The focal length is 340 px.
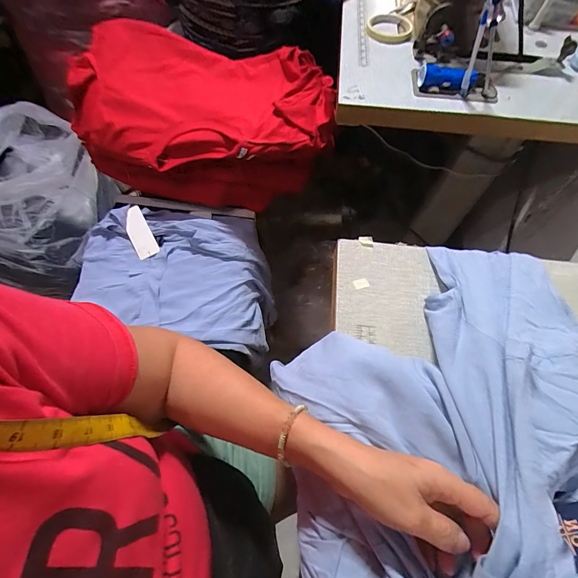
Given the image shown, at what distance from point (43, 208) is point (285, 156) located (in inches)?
31.64

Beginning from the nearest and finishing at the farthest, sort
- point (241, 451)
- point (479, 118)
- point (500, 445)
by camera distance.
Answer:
point (500, 445) < point (241, 451) < point (479, 118)

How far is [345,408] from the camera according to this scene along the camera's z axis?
32.1cm

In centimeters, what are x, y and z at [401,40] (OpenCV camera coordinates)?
(23.1, -50.9, 69.6)

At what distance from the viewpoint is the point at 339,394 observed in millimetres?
328

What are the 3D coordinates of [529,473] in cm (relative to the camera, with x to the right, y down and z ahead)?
(18.5, 14.2, 26.2)

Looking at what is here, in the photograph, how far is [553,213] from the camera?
0.800 m

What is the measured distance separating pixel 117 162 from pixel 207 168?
19.8 cm

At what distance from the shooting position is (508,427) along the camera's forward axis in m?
0.287

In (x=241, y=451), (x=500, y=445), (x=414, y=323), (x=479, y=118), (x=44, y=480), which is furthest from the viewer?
(x=479, y=118)

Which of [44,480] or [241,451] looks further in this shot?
[241,451]

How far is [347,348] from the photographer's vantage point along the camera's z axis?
355 millimetres

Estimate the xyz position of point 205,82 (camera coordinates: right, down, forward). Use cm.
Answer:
(-18.6, -46.1, 75.7)

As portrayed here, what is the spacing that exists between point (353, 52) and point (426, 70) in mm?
149

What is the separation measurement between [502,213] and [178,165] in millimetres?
931

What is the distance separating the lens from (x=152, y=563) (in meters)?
0.244

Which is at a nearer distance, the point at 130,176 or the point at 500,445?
the point at 500,445

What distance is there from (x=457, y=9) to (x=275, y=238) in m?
0.681

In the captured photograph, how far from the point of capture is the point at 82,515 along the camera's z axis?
211 mm

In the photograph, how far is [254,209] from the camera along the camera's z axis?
848 millimetres

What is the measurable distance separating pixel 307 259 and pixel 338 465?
995mm

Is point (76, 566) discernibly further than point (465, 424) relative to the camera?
No

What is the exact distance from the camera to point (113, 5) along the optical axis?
92.6 centimetres
